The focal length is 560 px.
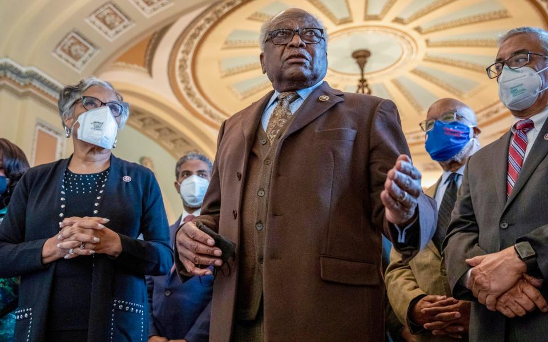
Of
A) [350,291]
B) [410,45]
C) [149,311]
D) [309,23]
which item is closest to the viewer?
[350,291]

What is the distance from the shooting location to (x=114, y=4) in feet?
23.1

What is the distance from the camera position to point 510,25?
28.5 ft

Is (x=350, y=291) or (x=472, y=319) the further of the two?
(x=472, y=319)

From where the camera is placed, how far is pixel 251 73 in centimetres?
1021

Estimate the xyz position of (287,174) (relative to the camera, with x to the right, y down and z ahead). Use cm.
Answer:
(4, 1, 177)

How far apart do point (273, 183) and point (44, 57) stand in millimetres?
6119

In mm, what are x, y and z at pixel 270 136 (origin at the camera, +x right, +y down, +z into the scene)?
(-11, -119, 1935)

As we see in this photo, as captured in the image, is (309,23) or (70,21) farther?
(70,21)

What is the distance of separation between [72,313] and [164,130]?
915 centimetres

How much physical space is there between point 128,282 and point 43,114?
5386 mm

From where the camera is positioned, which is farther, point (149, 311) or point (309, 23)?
point (149, 311)

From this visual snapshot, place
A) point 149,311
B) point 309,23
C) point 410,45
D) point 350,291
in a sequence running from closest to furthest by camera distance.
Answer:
point 350,291 < point 309,23 < point 149,311 < point 410,45

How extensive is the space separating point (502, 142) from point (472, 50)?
7729 mm

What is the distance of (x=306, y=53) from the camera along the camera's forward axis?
6.70ft

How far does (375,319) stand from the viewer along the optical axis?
1615 millimetres

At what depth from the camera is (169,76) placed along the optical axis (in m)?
9.85

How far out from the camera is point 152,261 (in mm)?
2344

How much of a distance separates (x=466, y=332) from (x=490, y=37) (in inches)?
305

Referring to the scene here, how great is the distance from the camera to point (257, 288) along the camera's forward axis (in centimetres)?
174

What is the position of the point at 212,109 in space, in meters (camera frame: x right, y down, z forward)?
(-1.21, -1.21, 11.05)

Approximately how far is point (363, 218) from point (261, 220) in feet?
1.06

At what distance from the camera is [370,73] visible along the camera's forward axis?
34.2 ft
